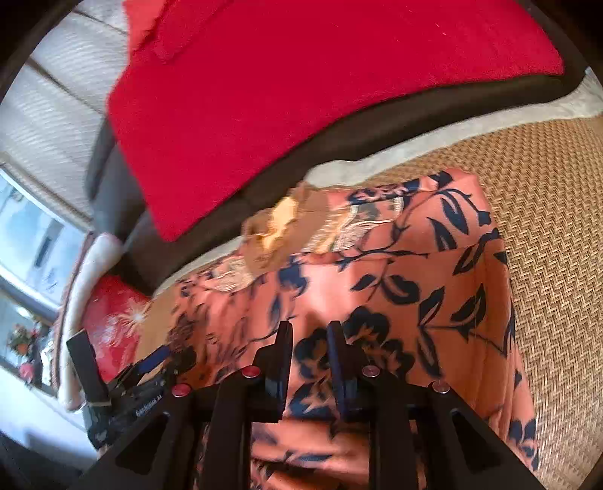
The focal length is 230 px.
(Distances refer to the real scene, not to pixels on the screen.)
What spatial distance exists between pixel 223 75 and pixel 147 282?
0.671 metres

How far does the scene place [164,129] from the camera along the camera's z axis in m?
0.379

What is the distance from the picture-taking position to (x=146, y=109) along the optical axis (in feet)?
1.192

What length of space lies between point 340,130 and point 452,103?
17.3 cm

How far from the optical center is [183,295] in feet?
1.308

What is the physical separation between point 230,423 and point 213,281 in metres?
0.312

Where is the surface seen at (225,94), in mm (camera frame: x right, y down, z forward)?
(-144, -300, 309)

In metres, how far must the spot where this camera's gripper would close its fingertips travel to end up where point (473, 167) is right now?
0.205

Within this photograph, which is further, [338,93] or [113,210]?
[113,210]

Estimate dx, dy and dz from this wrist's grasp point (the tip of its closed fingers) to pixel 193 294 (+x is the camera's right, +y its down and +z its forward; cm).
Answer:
(-20.2, 2.0, 24.1)

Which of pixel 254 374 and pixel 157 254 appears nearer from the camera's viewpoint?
pixel 254 374

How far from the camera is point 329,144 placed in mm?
307

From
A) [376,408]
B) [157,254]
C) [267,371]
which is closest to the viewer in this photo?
[376,408]

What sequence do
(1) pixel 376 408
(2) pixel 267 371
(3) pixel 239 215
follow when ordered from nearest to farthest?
(1) pixel 376 408 < (2) pixel 267 371 < (3) pixel 239 215

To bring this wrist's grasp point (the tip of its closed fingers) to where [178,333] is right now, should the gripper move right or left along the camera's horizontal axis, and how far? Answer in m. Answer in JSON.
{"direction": "left", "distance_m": 0.228}

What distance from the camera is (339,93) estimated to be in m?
0.258

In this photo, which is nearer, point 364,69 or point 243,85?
point 364,69

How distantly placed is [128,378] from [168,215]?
1.368 ft

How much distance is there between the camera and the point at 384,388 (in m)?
0.070

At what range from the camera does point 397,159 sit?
225mm

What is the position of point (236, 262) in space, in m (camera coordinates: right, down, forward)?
(-0.102, -0.001, 0.324)

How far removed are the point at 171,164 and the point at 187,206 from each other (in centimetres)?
10.8

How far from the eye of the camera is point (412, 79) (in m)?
0.210

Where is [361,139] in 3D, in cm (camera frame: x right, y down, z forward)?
(7.9, -17.5, 28.6)

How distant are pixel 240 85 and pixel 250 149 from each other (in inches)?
4.93

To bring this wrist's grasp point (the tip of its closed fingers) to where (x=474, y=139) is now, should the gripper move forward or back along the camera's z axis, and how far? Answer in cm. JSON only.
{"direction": "forward", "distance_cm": 4.2}

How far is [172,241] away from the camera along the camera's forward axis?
1.726ft
